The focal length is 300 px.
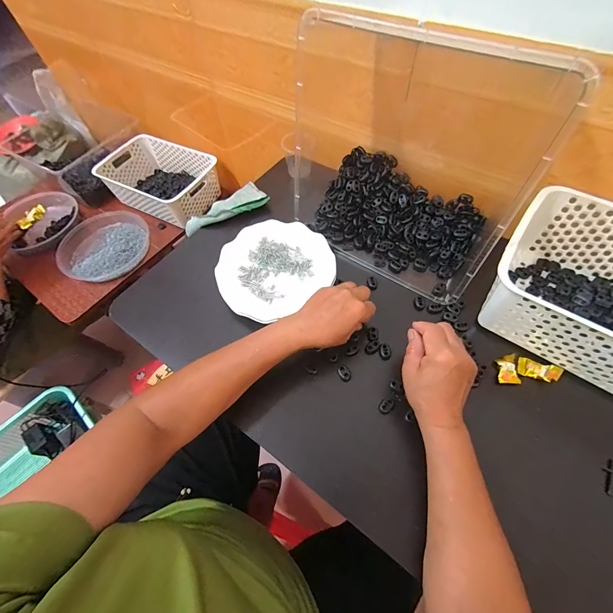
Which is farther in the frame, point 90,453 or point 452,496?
point 452,496

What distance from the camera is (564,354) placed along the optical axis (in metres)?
0.374

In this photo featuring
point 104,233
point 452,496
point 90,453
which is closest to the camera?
point 90,453

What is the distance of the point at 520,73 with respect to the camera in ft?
1.264

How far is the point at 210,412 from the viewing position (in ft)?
1.141

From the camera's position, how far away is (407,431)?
1.265 feet

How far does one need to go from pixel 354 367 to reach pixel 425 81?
420 millimetres

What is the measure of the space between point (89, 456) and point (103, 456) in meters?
0.011

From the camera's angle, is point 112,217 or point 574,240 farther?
point 112,217

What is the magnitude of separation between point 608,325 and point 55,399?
1.309 metres

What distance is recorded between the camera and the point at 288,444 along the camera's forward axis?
1.289 feet

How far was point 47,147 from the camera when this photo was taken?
48.39 inches

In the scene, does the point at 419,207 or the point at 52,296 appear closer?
the point at 419,207

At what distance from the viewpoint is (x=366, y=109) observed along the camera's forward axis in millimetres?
514

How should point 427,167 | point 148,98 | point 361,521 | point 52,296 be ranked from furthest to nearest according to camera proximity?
point 148,98 → point 52,296 → point 427,167 → point 361,521

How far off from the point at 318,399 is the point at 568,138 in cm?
45.7

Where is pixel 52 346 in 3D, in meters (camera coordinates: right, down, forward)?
(-0.814, 0.129, 0.976)

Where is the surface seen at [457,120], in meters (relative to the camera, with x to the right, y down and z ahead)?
(0.227, -0.280, 0.458)

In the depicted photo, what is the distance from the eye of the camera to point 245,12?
0.548 meters

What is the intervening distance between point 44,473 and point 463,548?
14.23 inches

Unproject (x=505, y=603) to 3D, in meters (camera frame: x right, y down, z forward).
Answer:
(0.160, 0.240, 0.246)

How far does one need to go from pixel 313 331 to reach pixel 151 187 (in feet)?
2.754

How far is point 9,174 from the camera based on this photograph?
120.4 cm
